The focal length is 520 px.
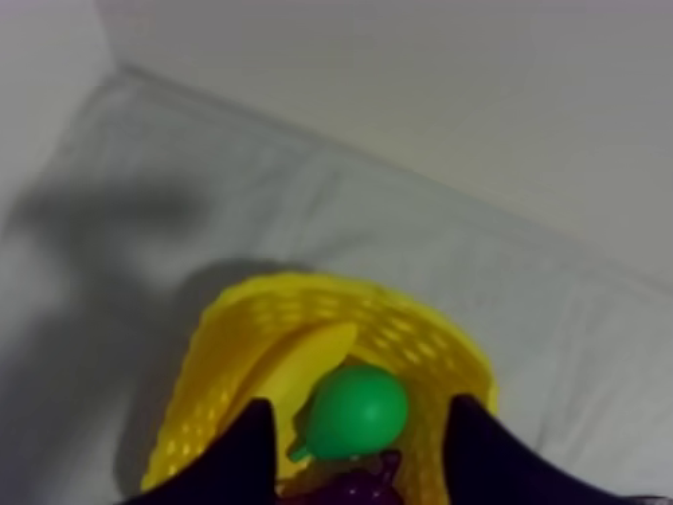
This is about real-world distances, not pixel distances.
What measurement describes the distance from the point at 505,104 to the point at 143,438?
0.387 m

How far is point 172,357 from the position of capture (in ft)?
1.321

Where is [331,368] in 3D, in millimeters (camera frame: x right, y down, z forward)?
(-4, 83, 367)

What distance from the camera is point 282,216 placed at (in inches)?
17.90

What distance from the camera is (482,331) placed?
44.8 centimetres

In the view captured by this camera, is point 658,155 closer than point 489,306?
Yes

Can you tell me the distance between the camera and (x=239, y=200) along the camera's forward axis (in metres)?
0.453

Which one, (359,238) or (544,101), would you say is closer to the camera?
(544,101)

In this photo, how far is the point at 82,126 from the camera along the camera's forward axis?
452mm

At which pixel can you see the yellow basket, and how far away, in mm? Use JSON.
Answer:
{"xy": [429, 336], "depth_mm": 342}

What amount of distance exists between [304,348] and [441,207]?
20.1cm

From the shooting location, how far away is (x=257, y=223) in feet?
1.475

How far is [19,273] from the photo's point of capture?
40.3cm

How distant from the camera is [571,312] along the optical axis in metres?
0.462

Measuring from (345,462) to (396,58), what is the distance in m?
0.301

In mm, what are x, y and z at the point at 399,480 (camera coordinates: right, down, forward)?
(46, 168, 355)

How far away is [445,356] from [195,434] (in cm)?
17.3
